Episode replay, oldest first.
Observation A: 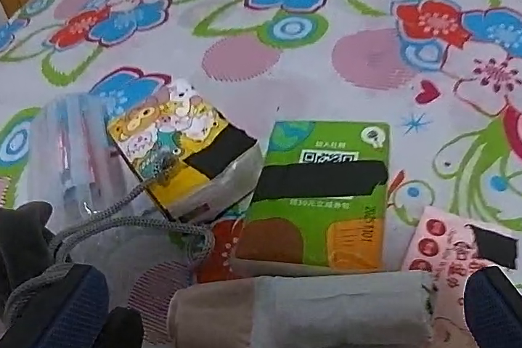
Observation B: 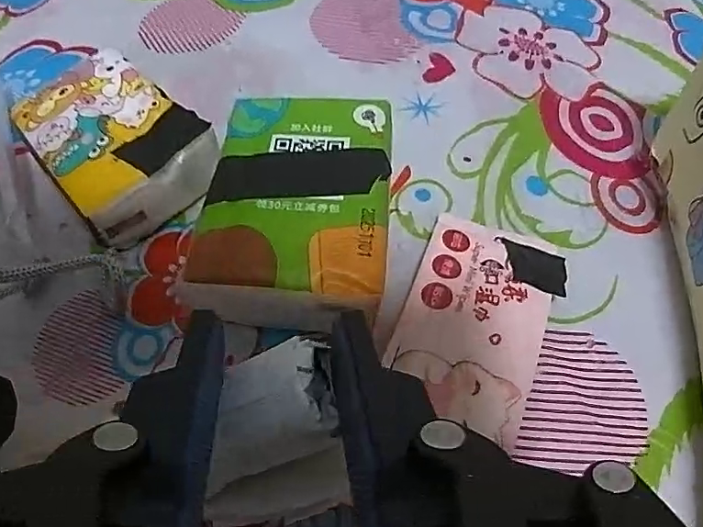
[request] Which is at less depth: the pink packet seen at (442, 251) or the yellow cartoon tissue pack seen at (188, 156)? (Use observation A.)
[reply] the pink packet
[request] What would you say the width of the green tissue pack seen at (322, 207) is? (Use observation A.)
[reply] 51 millimeters
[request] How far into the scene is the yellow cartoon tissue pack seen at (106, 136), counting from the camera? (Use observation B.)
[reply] 182 millimeters
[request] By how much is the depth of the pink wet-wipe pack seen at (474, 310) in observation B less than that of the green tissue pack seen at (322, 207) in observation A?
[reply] 22 millimeters
